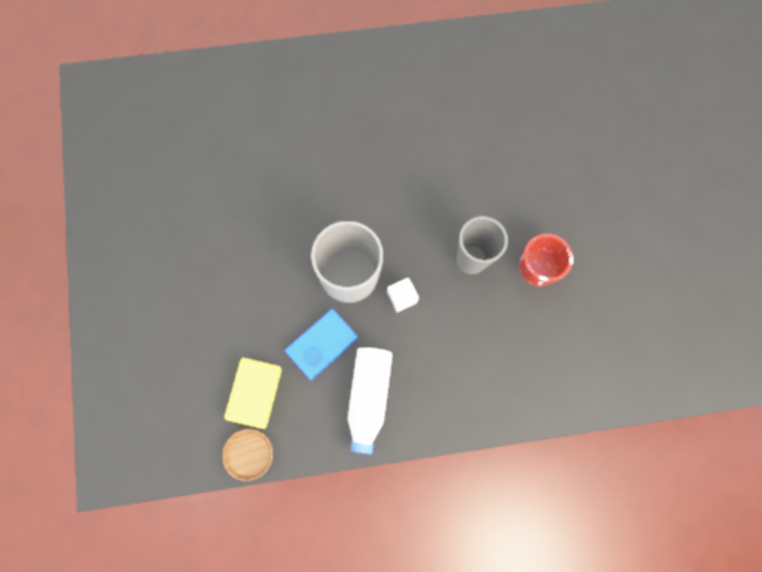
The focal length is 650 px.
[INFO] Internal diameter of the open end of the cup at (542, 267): 6.4 cm
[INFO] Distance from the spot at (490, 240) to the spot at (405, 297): 15.3 cm
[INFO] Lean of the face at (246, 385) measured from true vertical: 90 degrees
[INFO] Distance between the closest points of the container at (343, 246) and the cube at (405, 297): 2.0 cm
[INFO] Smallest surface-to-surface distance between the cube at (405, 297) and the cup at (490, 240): 8.2 cm
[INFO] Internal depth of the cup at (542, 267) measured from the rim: 5.1 cm
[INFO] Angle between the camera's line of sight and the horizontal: 77 degrees
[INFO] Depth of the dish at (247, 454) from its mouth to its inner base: 1.0 cm
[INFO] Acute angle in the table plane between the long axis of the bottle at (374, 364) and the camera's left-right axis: 82 degrees
